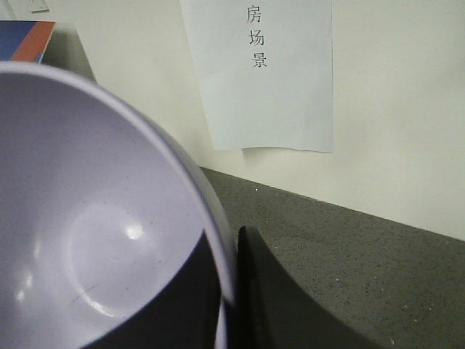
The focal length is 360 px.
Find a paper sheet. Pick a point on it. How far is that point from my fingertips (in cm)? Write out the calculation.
Where the fingertips would meet: at (232, 252), depth ≈ 12.0 cm
Paper sheet: at (262, 54), depth ≈ 51.3 cm
Forward = object depth − fingertip depth = 51.3 − 12.0 = 39.3 cm
Right of the fingertips ≈ 4.3 cm
Down from the fingertips ≈ -18.7 cm
Distance = √(forward² + right² + down²) = √(39.3² + 4.3² + (-18.7)²) = 43.7 cm
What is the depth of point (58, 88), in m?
0.12
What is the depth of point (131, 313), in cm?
15.2
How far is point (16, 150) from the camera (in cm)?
14.0
